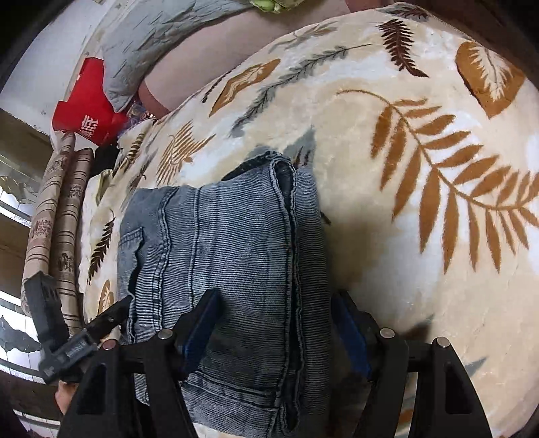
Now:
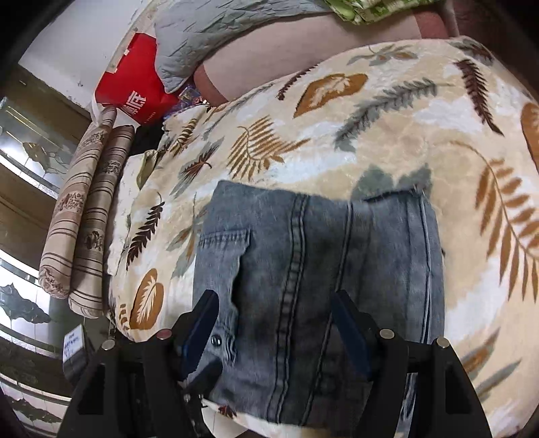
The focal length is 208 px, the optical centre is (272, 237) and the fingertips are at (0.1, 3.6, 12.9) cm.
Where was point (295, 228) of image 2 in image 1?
[160, 218]
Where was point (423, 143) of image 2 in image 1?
[309, 105]
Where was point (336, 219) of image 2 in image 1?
[186, 203]
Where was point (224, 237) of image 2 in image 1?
[128, 237]
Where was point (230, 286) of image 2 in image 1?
[129, 279]
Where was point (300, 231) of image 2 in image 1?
[163, 221]
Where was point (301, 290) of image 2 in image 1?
[166, 276]
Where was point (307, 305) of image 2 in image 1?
[170, 290]
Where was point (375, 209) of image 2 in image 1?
[224, 184]
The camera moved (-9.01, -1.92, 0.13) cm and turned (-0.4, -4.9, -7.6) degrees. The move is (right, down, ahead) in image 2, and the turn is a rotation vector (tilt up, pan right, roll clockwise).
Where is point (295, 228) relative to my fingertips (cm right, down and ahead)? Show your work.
In image 1: (160, 218)
Lens distortion: too large to triangulate
Depth ≈ 15.8 cm
Right of the camera = (x - centre x) · depth / focal length = (295 - 272) · 15.8 / 208 = 1.7 cm
Down from the camera = (y - centre y) · depth / focal length = (228 - 237) · 15.8 / 208 = -0.7 cm
Offset = (right, down, depth) - fingertips = (1.7, -0.7, 15.8) - (0.1, 3.6, 12.9) = (1.6, -4.3, 2.9) cm
Would closing now pinch that exact spot? no
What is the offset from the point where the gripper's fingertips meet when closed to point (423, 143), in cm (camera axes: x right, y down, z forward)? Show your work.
In image 1: (309, 105)
Lens distortion: too large to triangulate
Depth ≈ 15.5 cm
Right of the camera ≈ 15.5 cm
Down from the camera ≈ -9.6 cm
Offset = (right, down, depth) - fingertips = (15.5, -9.6, 15.5) - (0.1, 3.6, 12.9) = (15.4, -13.2, 2.6) cm
Would closing now pinch that exact spot? no
